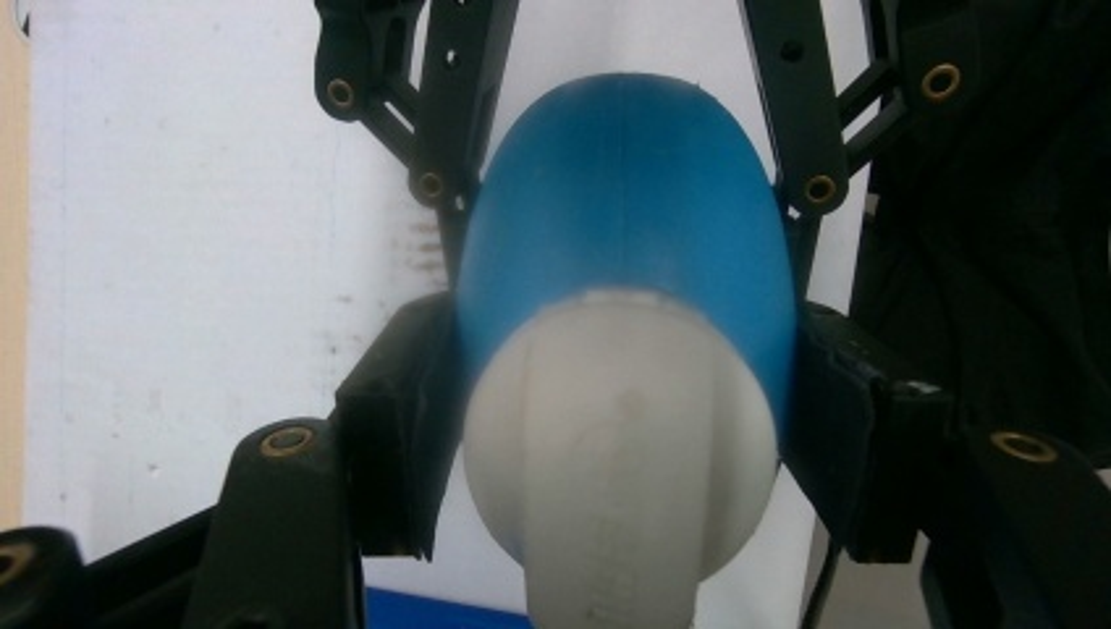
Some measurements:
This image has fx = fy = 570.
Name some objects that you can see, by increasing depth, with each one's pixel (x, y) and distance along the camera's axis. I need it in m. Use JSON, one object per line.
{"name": "blue object", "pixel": [603, 182], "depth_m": 0.094}
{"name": "black fabric", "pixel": [983, 260], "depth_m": 0.394}

